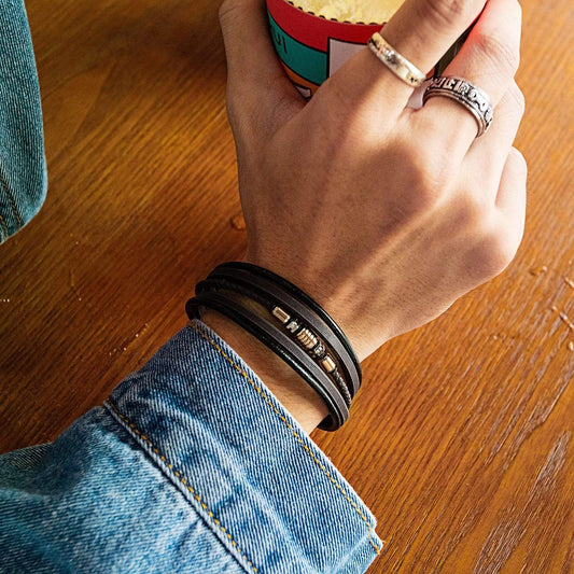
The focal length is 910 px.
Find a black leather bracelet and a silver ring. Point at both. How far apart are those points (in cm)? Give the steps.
Black leather bracelet: pixel (280, 350), depth ≈ 30.8 cm
Silver ring: pixel (463, 97), depth ≈ 30.5 cm
Difference across the image ≈ 10.4 cm
Depth difference = 30.8 - 30.5 = 0.3 cm
Straight-line distance = √(difference across the image² + depth difference²) = √(10.4² + 0.3²) = 10.4 cm
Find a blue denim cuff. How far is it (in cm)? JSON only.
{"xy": [245, 461], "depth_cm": 29.6}
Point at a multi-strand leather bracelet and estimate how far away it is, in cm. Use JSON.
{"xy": [287, 331], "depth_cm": 31.6}
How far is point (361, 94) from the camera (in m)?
0.300
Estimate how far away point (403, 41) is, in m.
0.291
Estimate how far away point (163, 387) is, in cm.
30.2
